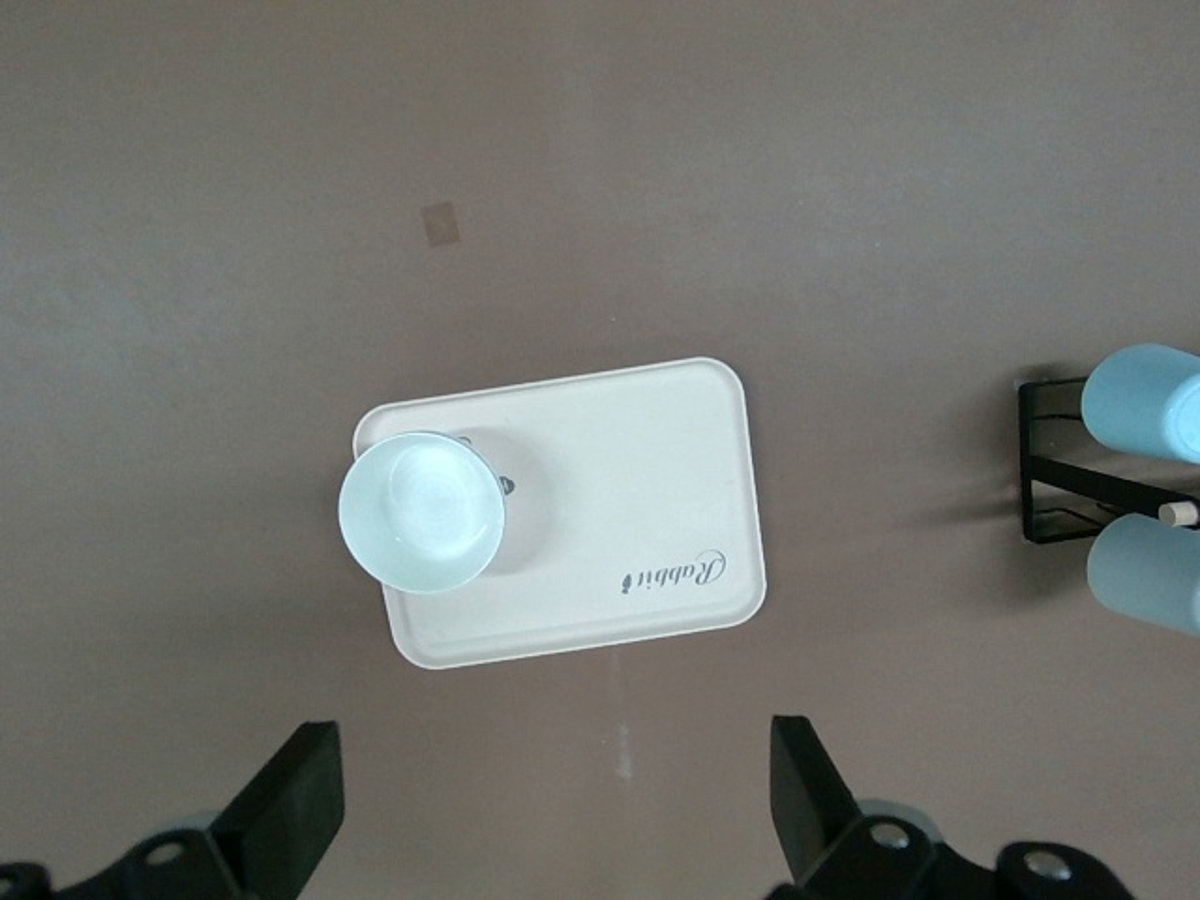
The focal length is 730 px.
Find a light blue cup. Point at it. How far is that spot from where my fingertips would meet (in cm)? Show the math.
Where the fingertips would meet: pixel (560, 733), depth ≈ 16.4 cm
Light blue cup: pixel (1144, 398), depth ≈ 44.7 cm
Ahead = object depth − fingertip depth = 44.7 − 16.4 = 28.3 cm
Right of the fingertips ≈ 34.5 cm
Down from the fingertips ≈ -9.9 cm
Distance = √(ahead² + right² + down²) = √(28.3² + 34.5² + (-9.9)²) = 45.7 cm
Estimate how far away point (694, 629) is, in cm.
60.2
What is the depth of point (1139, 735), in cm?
62.7
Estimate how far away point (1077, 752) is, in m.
0.629
